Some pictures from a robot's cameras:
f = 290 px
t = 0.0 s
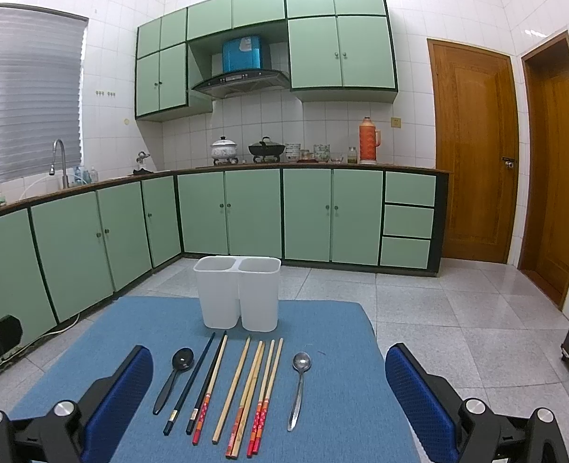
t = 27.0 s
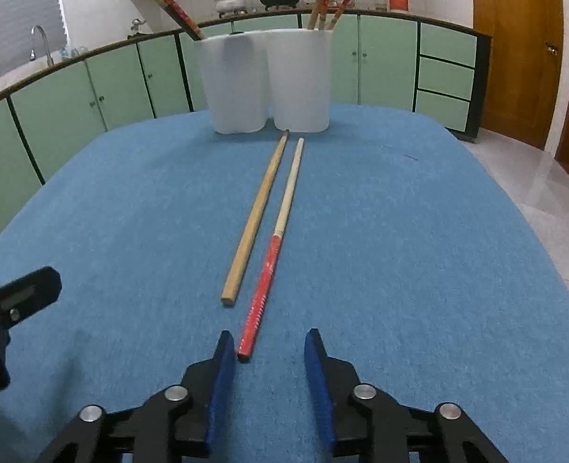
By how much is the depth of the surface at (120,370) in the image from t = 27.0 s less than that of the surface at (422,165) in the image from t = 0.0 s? 7.1 feet
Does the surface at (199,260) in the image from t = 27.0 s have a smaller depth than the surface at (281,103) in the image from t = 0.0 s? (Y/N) Y
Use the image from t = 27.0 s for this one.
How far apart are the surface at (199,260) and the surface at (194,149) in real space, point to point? 0.6 feet
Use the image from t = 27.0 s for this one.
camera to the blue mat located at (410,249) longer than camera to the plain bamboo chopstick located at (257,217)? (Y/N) N
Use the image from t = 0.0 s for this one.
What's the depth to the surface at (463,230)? 7.5 feet
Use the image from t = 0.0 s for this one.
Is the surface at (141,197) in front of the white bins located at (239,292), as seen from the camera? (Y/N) N
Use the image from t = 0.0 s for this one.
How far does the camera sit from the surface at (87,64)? 5.6 feet
